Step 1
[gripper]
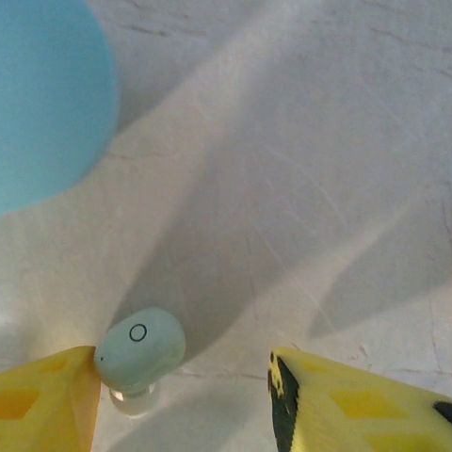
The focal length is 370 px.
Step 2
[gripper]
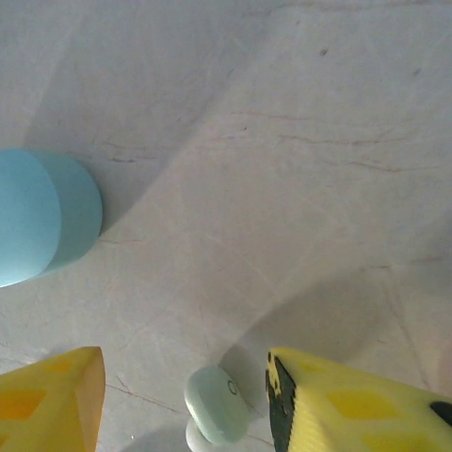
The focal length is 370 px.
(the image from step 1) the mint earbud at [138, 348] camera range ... 8.3 centimetres
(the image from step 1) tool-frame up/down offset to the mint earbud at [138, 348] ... 1.1 centimetres up
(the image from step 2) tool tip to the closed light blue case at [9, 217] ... 6.5 centimetres
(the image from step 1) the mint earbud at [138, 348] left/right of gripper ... Left
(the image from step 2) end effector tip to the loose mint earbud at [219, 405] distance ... 1.9 centimetres
